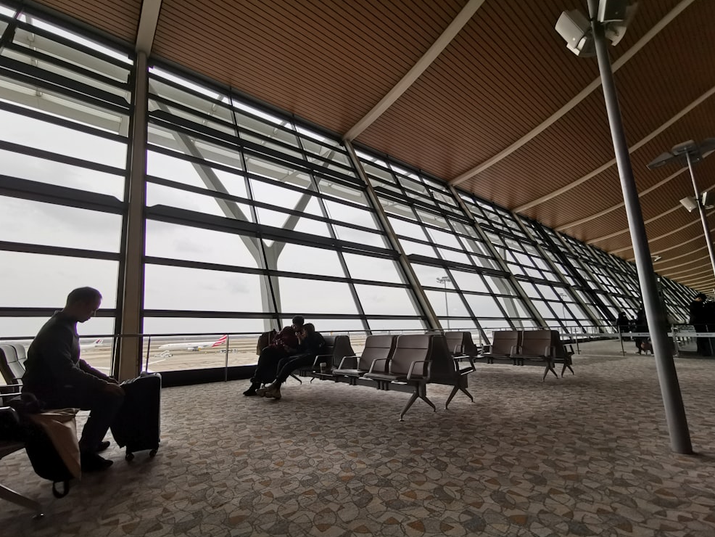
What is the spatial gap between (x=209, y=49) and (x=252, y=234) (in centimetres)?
492

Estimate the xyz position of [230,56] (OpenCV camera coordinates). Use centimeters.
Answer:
(-327, -548, 860)

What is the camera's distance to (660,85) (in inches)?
419

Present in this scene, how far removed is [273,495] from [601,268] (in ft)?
83.8

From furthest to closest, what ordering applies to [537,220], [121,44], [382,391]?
[537,220] > [121,44] > [382,391]

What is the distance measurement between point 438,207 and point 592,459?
38.7 feet

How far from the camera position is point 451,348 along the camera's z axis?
7.08 metres

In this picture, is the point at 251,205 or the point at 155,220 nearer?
the point at 155,220

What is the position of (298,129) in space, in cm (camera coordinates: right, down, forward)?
(-199, -468, 1123)

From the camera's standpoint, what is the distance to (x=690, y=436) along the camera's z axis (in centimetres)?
284

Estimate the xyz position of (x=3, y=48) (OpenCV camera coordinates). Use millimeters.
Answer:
(-6661, -4127, 6251)

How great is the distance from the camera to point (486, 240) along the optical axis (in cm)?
1389

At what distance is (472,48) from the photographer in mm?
8901

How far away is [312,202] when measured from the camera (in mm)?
9457

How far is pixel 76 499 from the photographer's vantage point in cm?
201

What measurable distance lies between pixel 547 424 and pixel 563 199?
17.0 metres

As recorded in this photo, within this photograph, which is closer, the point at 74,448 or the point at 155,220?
the point at 74,448

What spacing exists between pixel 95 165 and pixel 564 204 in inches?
768

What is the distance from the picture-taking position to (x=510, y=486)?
2018 millimetres

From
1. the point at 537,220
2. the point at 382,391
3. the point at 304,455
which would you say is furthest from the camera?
the point at 537,220

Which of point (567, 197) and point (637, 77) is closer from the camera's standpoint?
point (637, 77)

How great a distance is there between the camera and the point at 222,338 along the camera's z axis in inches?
250

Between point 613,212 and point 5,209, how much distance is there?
24445 millimetres
